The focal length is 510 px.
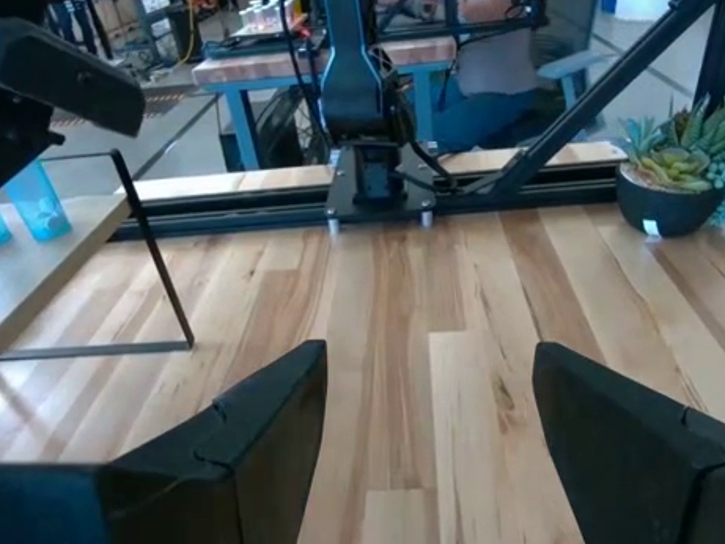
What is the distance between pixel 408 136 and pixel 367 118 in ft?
0.196

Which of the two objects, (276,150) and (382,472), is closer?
(382,472)

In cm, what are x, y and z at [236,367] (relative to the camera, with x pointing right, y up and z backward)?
(-10.2, -7.8, -42.0)

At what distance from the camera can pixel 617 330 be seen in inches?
15.38

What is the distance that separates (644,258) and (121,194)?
1.473 feet

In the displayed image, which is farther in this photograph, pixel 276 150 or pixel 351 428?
pixel 276 150

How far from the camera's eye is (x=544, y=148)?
0.535 m

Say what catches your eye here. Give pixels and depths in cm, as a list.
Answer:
- potted plant (689,165): 44.2 cm

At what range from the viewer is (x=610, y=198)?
0.557 meters

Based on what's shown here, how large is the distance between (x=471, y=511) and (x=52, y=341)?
1.327 ft

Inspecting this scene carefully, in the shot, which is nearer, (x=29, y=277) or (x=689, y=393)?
(x=29, y=277)

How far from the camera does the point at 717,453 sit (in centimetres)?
5.9

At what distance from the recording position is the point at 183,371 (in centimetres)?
42.4

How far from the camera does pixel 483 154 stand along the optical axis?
703 millimetres

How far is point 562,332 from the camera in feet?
1.311

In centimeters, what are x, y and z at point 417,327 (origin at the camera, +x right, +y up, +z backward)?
(4.7, -4.7, -42.8)

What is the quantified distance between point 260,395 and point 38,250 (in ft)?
0.985

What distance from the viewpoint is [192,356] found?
17.32 inches
